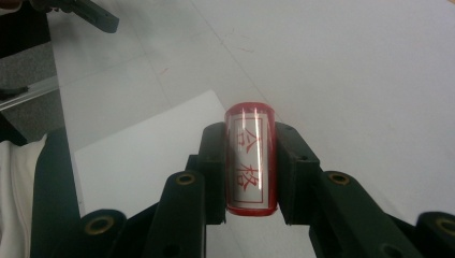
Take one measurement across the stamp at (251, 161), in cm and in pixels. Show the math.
Actual span ≈ 4.3 cm
Opposite edges: (251, 102), (251, 215)
Apparent span = 215 - 102 = 113 px
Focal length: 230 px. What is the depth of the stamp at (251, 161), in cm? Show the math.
Depth = focal length × actual span / apparent span = 230 × 4.3 / 113 = 8.8 cm
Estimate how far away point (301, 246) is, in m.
0.17
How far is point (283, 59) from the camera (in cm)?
27.4
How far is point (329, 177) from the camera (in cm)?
7.1
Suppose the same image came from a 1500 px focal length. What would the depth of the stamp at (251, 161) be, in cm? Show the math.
Depth = focal length × actual span / apparent span = 1500 × 4.3 / 113 = 57.1 cm
